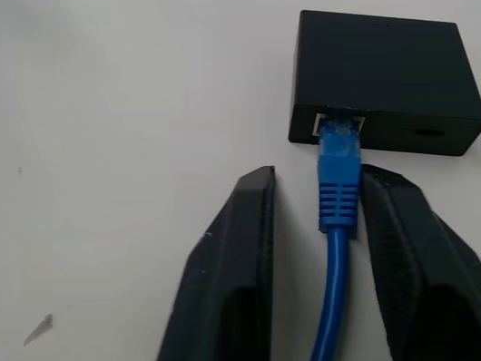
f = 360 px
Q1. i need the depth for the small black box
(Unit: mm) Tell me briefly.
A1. Roughly 106 mm from the viewpoint.

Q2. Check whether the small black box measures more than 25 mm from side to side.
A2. Yes

